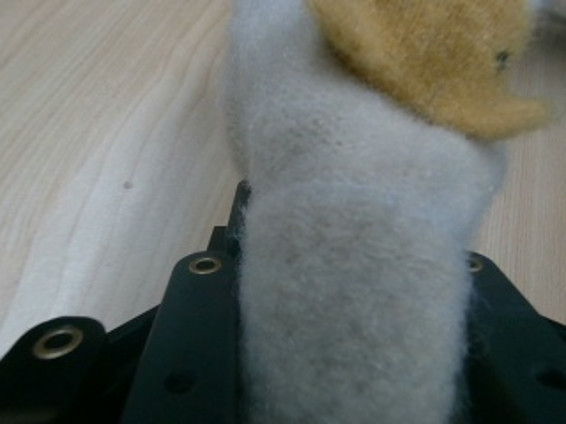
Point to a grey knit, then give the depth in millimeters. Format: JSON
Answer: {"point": [354, 292], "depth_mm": 62}
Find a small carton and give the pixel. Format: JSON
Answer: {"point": null}
